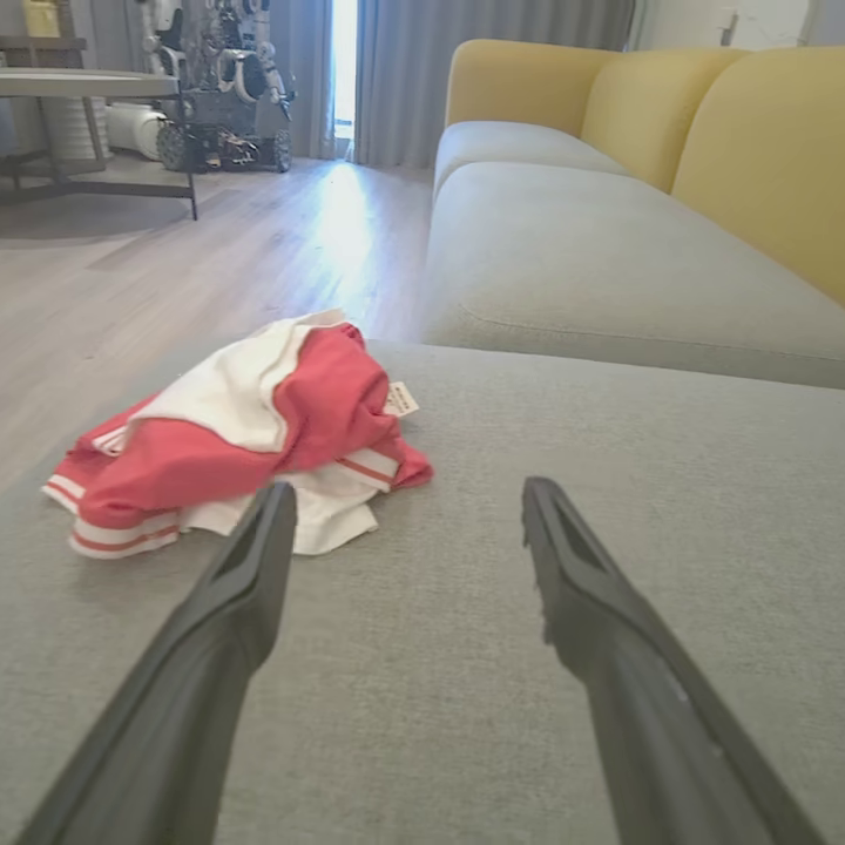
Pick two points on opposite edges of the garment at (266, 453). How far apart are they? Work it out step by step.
True span ≈ 15.6 cm
Edges: (76, 549), (386, 394)
Apparent span = √((386 - 76)² + (549 - 394)²) = 347 px
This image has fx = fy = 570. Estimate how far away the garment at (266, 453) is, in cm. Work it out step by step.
Distance from the camera = focal length × true span / apparent span = 570 × 15.6 / 347 = 25.6 cm
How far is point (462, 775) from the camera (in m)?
0.196
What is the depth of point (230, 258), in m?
1.812
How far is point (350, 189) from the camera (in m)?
2.829
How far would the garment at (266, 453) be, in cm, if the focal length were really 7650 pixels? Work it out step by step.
Distance from the camera = focal length × true span / apparent span = 7650 × 15.6 / 347 = 343.9 cm
